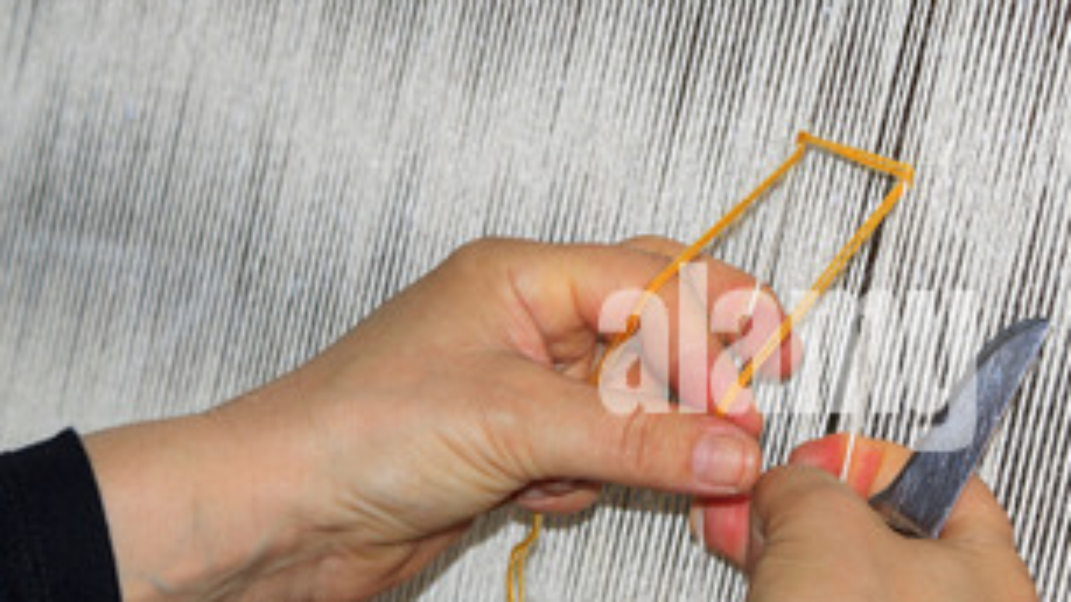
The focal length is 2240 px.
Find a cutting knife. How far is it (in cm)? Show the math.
Pixel: (960, 435)
Endpoints: (897, 530), (1037, 320)
Size in pixels = √((1037 - 897)² + (530 - 320)²) = 252 px
True size ≈ 6.5 cm
Depth = focal length · true size / size in pixels = 2240 · 6.5 / 252 = 57.8 cm
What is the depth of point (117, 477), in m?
0.561
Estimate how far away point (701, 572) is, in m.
0.619
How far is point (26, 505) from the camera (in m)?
0.544
